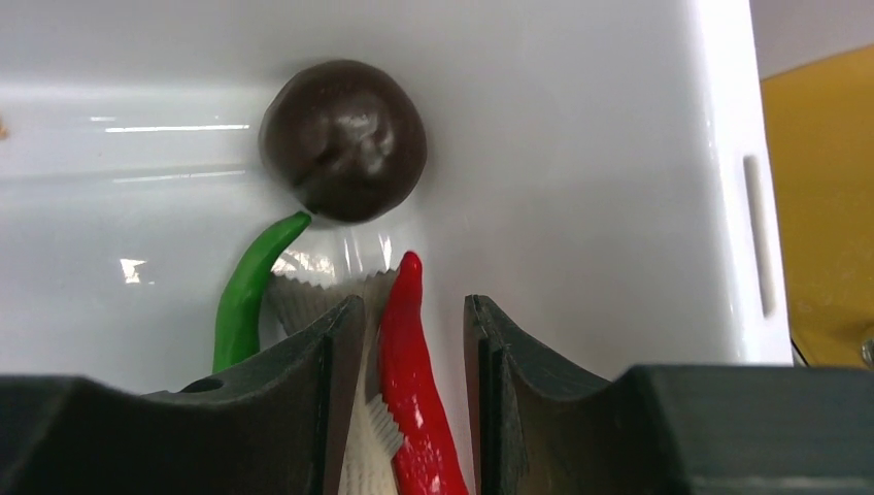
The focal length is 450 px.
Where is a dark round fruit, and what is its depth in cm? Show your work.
Location: (344, 146)
Edges: (290, 80), (402, 199)
Apparent span = sqrt((402 - 290)^2 + (199 - 80)^2) = 163 px
Real span ≈ 5.8 cm
Depth = focal length * real span / apparent span = 450 * 5.8 / 163 = 16.0 cm
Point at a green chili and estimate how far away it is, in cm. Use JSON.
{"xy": [238, 345], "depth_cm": 16.7}
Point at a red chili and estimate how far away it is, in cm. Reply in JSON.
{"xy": [426, 459], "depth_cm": 19.4}
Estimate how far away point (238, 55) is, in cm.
16.1
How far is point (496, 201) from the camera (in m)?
0.160
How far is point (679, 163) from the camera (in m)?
0.104
